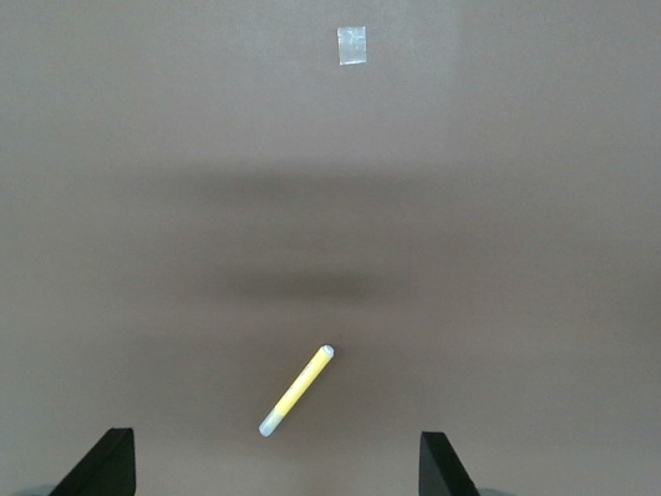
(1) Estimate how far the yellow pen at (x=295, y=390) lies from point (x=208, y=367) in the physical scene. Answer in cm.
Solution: 9.9 centimetres
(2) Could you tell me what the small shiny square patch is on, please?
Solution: On the greyish-brown surface
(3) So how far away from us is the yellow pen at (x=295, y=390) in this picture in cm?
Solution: 52.2 centimetres
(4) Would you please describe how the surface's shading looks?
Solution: The surface is mostly plain, with soft, blurry darker bands running across it.
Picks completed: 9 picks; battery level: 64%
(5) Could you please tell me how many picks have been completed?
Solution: 9 picks have been completed.
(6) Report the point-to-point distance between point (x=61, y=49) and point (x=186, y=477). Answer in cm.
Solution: 48.6 centimetres
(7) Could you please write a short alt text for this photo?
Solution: A slim yellow stick with pale ends lies on a plain greyish-brown surface in front of a gripper.
